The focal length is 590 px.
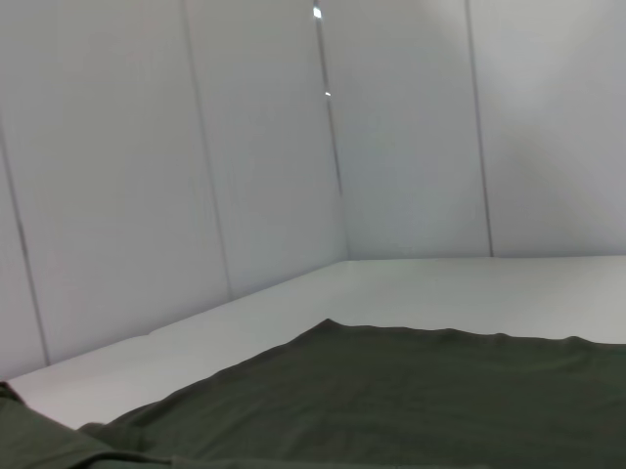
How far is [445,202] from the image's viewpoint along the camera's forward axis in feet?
4.15

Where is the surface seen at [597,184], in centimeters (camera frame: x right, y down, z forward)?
(49.1, -9.4, 105.6)

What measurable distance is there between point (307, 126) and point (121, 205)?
50.7 cm

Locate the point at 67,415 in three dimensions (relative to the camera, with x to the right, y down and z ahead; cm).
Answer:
(-29.1, 20.8, 69.5)

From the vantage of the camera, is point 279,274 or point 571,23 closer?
point 571,23

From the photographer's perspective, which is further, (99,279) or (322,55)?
(322,55)

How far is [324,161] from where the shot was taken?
1419mm

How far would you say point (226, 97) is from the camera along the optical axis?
120.6cm

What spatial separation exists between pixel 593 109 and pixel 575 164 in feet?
0.32

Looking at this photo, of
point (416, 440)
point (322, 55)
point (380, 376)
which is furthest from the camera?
point (322, 55)

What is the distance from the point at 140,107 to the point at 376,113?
528mm

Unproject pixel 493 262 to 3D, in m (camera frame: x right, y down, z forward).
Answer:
(0.344, 0.050, 1.171)

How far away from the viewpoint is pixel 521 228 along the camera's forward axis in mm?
1165

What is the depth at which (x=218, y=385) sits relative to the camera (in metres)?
0.70

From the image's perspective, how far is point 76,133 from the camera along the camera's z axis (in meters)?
0.98

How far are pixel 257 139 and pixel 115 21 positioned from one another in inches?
14.27

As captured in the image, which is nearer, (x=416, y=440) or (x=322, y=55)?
(x=416, y=440)

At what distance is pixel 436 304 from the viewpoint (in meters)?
0.93

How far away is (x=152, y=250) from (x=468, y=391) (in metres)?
0.69

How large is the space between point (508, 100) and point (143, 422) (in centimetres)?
86.9

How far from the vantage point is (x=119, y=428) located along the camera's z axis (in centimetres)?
61.8

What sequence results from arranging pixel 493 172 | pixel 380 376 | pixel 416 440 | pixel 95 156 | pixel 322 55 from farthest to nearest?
pixel 322 55, pixel 493 172, pixel 95 156, pixel 380 376, pixel 416 440

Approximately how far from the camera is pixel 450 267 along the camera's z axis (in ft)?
3.92
